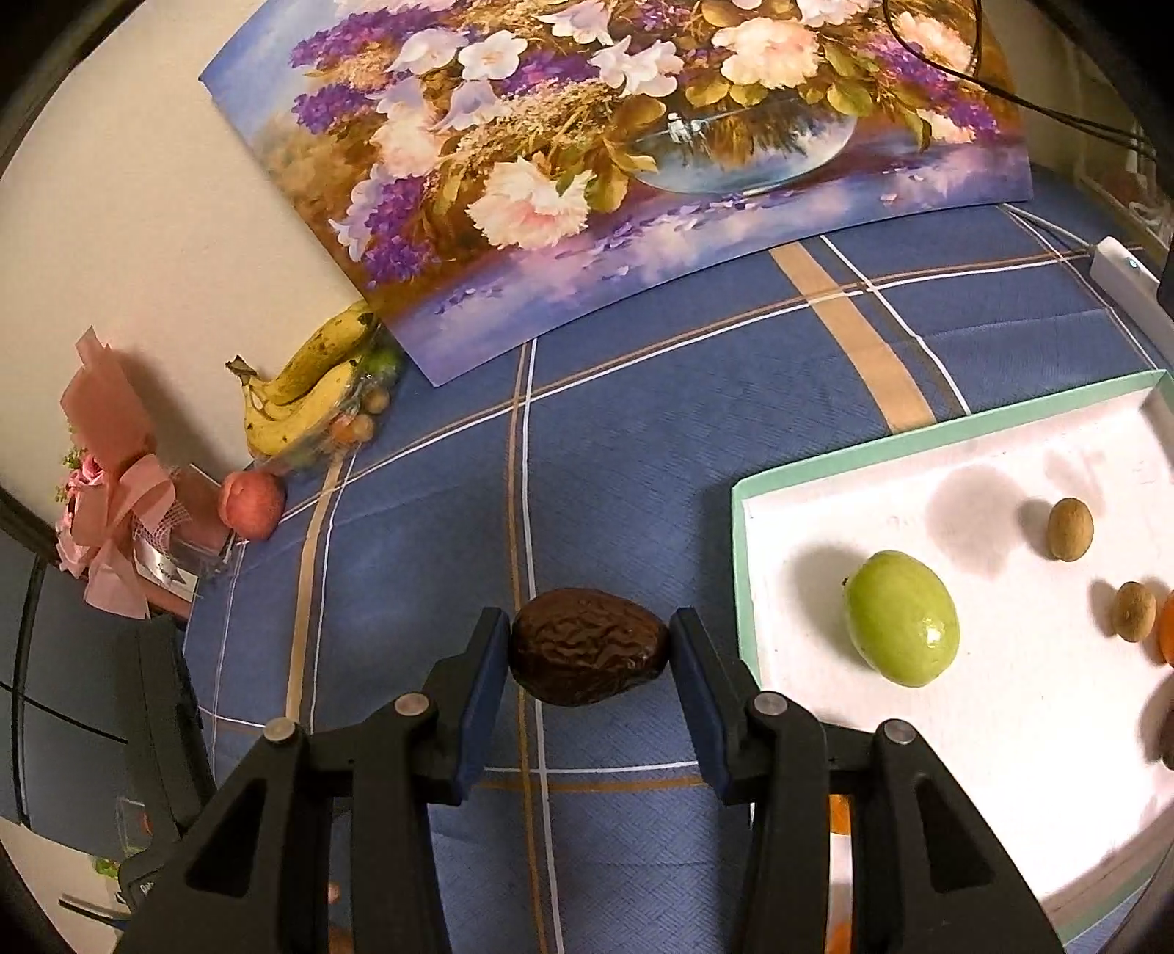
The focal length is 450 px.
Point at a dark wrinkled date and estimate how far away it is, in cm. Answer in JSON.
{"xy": [580, 647], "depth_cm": 10.9}
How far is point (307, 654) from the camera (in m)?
0.295
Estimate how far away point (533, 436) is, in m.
0.277
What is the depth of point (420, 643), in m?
0.247
